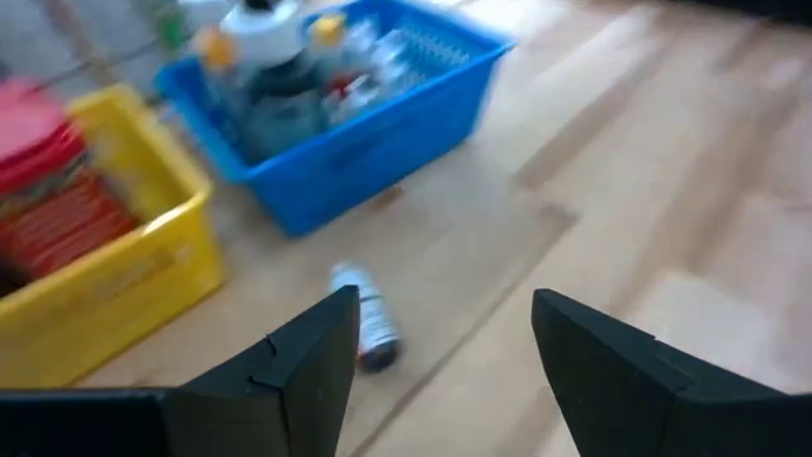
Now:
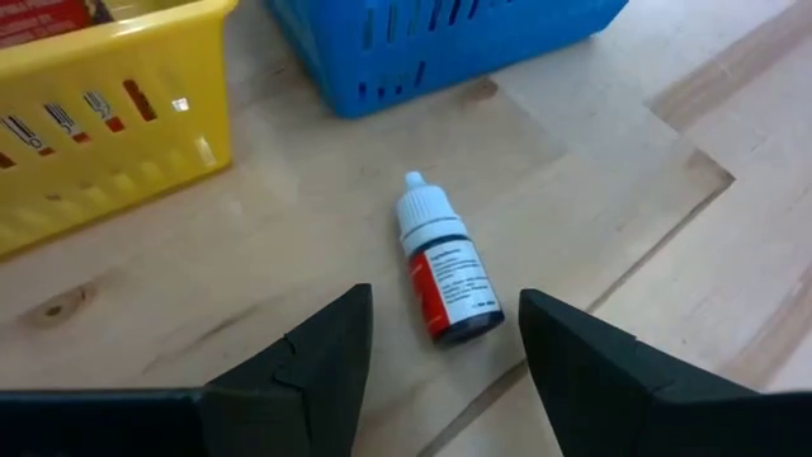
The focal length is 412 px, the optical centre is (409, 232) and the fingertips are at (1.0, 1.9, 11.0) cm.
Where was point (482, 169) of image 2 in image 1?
[392, 250]
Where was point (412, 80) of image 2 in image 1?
[340, 201]
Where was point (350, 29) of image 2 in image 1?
[294, 181]
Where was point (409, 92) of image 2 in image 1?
[339, 209]
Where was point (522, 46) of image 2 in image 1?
[412, 161]
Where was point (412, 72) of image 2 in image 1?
[340, 196]
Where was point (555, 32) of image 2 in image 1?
[434, 145]
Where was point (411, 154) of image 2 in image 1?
[343, 251]
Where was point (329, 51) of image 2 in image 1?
[280, 197]
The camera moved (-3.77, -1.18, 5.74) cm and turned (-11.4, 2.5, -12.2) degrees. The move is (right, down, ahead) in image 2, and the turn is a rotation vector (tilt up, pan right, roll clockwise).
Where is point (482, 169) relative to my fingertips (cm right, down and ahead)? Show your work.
Match in image 1: (392, 250)
Lens distortion: small
Corrected for the turn = (392, 250) rotated by (11.4, -2.5, 12.2) degrees = (379, 162)
Shift in x = 379 - 482 = -103 px
Pixels from centre = 379 - 409 = -30 px
Depth = (focal length * move right - pixels from centre * move ahead) / shift = (412 * (-3.77) - (-30) * 5.74) / (-103) = (-1553.24 - (-172.2)) / (-103) = -1381.04 / (-103) = 13.4 cm
Right of the camera = (x - centre x) * depth / focal length = (482 - 409) * 13.4 / 412 = 2.4 cm
Down from the camera = (y - centre y) * depth / focal length = (169 - 232) * 13.4 / 412 = -2.0 cm
From the fingertips = (right, down, depth) - fingertips = (2.4, -2.0, 13.4) - (1.0, 1.9, 11.0) = (1.4, -3.9, 2.4) cm
Would closing now pinch that exact spot? no
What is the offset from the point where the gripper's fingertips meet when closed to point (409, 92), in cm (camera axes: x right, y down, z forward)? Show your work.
Match in image 1: (339, 209)
Lens distortion: small
Corrected for the turn = (339, 209) rotated by (11.4, -2.5, 12.2) degrees = (333, 108)
Shift in x = 333 - 409 = -76 px
Pixels from centre = 333 - 409 = -76 px
Depth = (focal length * move right - pixels from centre * move ahead) / shift = (412 * (-3.77) - (-76) * 5.74) / (-76) = (-1553.24 - (-436.24)) / (-76) = -1117 / (-76) = 14.7 cm
Right of the camera = (x - centre x) * depth / focal length = (409 - 409) * 14.7 / 412 = 0.0 cm
Down from the camera = (y - centre y) * depth / focal length = (92 - 232) * 14.7 / 412 = -5.0 cm
From the fingertips = (right, down, depth) - fingertips = (0.0, -5.0, 14.7) - (1.0, 1.9, 11.0) = (-1.0, -6.9, 3.7) cm
Would closing now pinch that exact spot? no
